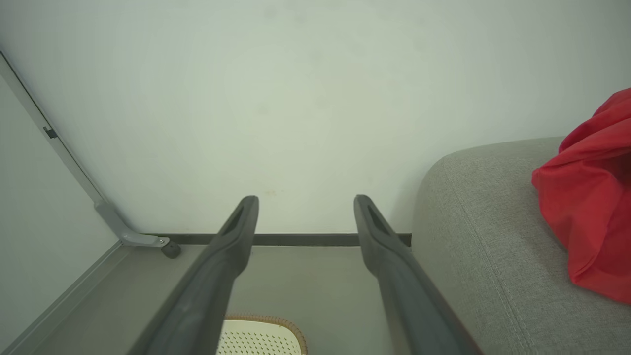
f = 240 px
Prompt: From where this photo was taken, how far away is the spot at pixel 494,281?
Response: Roughly 23.5 centimeters from the viewpoint.

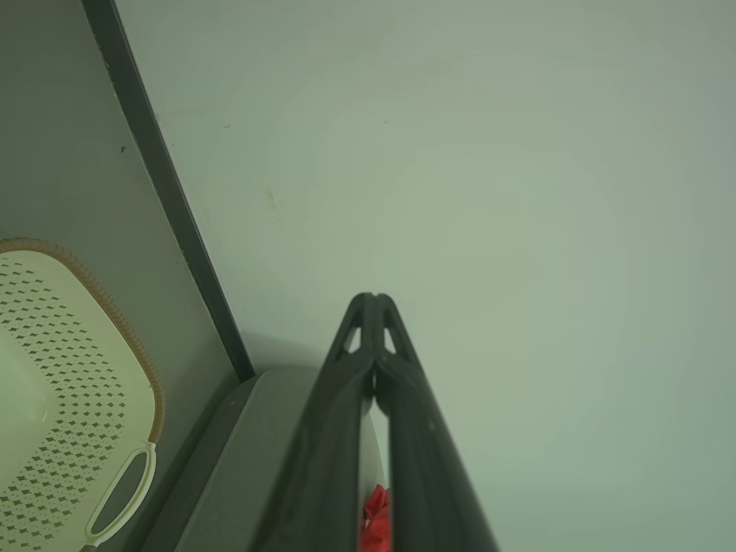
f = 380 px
Prompt: From where this photo was taken, how far away is the spot at pixel 520,141?
Response: Roughly 55.8 centimeters from the viewpoint.

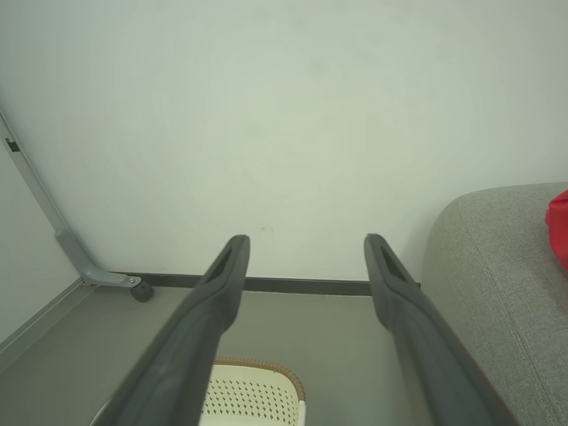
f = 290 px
Prompt: From where this photo was taken, how far away is the spot at pixel 175,67?
Response: Roughly 59.8 centimeters from the viewpoint.

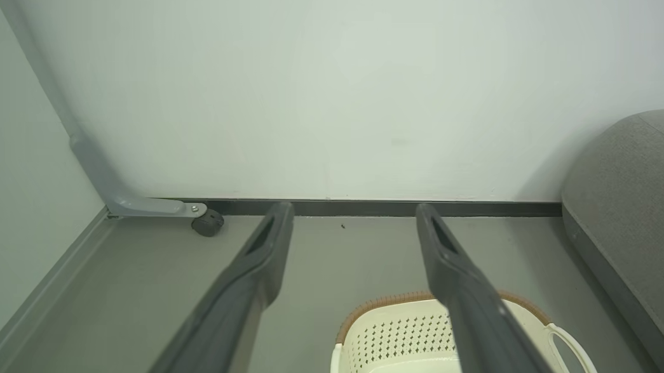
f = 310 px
Prompt: From where this photo was taken, how far away is the spot at pixel 123,295?
Response: Roughly 59.6 centimeters from the viewpoint.

